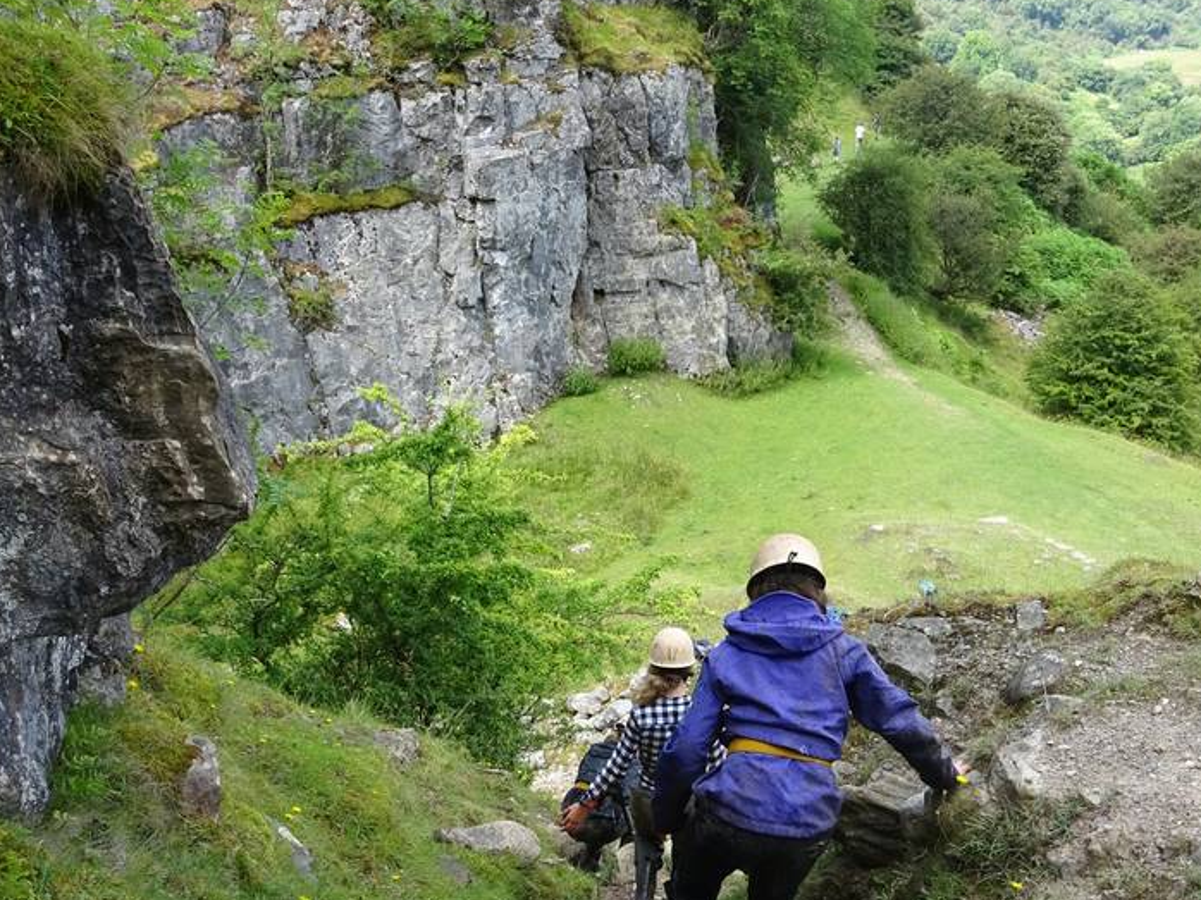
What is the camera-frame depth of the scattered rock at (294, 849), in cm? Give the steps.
Edges: (279, 823), (309, 875)
Real span across the line of sight ≈ 28.2 cm
Span in pixels = √((309 - 279)² + (875 - 823)²) = 60 px
Focal length ≈ 1110 px
Depth = focal length · real span / span in pixels = 1110 · 28.2 / 60 = 521.7 cm
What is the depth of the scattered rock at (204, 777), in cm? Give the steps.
Edges: (201, 736), (201, 818)
Real span across the line of sight ≈ 34.5 cm
Span in pixels = 818 - 736 = 82 px
Depth = focal length · real span / span in pixels = 1110 · 34.5 / 82 = 467.0 cm
